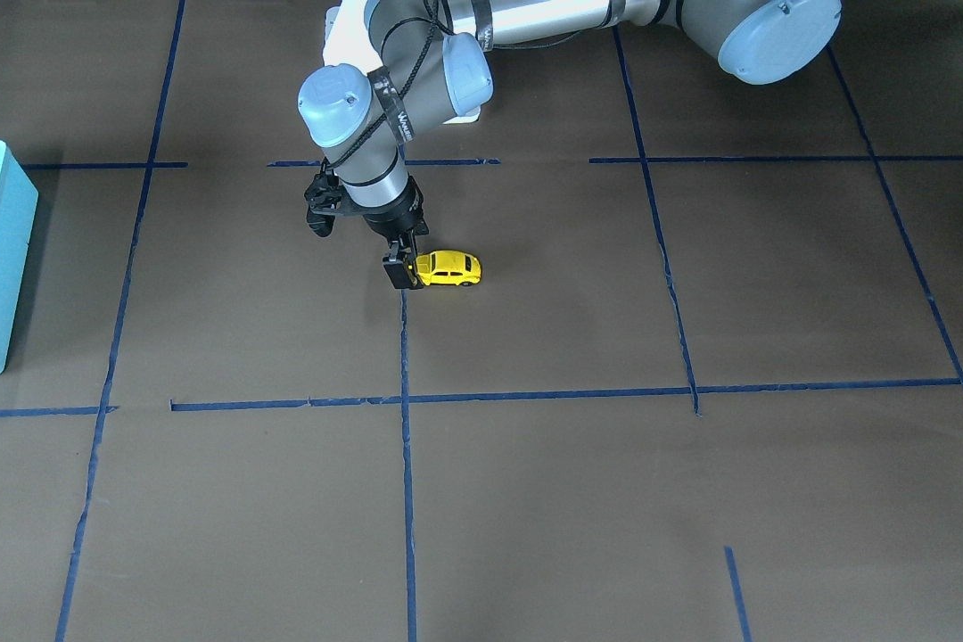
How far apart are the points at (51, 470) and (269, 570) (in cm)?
31.0
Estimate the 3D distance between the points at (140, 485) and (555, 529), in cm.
52.6
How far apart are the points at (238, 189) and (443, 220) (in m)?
0.325
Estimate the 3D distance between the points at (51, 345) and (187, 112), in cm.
43.1
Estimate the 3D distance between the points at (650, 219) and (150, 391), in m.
0.775
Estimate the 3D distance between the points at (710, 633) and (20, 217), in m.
1.063
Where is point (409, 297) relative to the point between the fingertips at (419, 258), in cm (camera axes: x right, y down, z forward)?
-1.4, 5.7, 0.2
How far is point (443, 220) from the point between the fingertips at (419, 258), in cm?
9.6
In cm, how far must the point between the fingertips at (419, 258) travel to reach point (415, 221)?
12.0
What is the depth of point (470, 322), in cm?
88.3
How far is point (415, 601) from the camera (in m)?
0.732
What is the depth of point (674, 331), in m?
0.890
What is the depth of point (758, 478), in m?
0.812
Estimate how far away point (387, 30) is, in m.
0.685
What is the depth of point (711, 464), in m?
0.813
